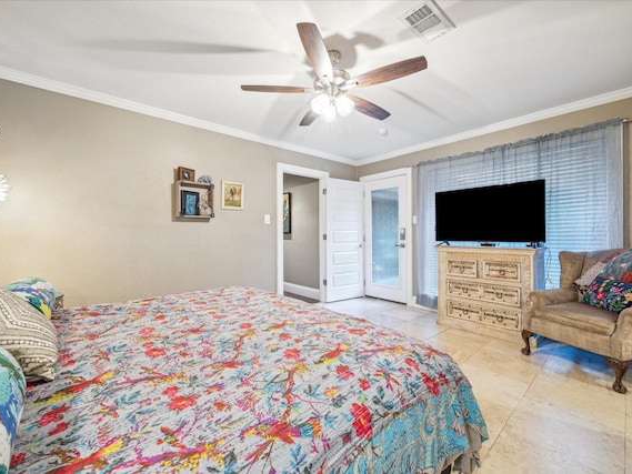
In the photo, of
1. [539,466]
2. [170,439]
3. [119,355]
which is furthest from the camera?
[539,466]

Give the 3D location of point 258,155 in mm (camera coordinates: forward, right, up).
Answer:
(3826, -788, 1101)

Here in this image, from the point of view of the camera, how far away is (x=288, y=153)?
4145 mm

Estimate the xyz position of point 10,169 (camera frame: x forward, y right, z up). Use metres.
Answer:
(2.30, -2.52, 0.56)

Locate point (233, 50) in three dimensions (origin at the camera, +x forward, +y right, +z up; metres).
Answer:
(2.06, -0.60, 1.36)

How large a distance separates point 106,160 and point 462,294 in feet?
13.4

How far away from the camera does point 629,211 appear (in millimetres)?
2662

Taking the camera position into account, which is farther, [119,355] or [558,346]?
[558,346]

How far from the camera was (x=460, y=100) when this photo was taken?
2835 millimetres

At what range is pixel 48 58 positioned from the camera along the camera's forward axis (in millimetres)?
2139

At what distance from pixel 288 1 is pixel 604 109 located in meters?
3.19

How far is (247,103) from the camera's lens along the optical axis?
2.87 meters

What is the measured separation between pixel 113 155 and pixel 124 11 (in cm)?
145

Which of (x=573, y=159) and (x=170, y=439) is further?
(x=573, y=159)

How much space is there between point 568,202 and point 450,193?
114 cm

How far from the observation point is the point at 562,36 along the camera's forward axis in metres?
1.93

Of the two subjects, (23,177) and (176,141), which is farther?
(176,141)

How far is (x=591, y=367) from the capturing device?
2318 millimetres

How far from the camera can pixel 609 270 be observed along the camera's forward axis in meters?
2.41

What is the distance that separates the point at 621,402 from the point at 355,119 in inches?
127

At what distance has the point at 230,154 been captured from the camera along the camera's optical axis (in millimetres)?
3573

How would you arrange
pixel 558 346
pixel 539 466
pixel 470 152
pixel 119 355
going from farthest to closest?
pixel 470 152, pixel 558 346, pixel 539 466, pixel 119 355

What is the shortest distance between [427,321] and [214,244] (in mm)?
2840
